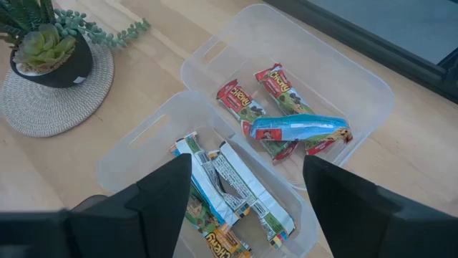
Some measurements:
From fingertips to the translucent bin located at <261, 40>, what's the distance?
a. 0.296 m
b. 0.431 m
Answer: a
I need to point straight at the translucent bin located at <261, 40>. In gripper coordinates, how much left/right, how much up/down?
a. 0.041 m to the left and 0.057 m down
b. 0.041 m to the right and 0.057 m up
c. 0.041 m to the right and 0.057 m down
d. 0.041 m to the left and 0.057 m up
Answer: b
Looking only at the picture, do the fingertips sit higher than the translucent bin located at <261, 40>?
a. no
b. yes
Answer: a
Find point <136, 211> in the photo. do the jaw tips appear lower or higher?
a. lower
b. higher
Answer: b
